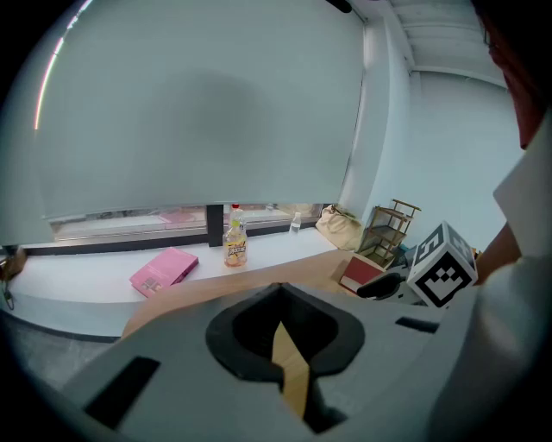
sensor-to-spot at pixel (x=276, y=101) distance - 0.438 m
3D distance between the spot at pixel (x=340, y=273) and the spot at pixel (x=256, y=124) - 0.693 m
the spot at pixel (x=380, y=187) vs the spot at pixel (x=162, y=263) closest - The spot at pixel (x=162, y=263)
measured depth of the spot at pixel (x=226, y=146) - 0.429 m
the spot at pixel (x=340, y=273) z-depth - 0.485 m
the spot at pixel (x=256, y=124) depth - 0.449 m
